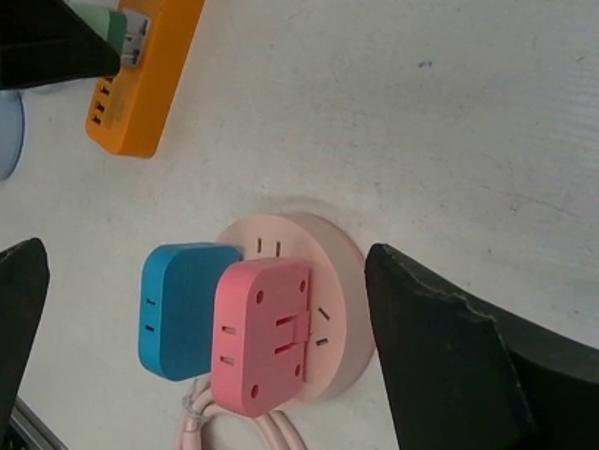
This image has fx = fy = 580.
The blue rectangular plug at pixel (x=181, y=274) lies roughly 12.8 centimeters from the fingertips.
Distance from the claw tips to the pink plug at pixel (x=263, y=315) is estimated at 10.2 centimeters.
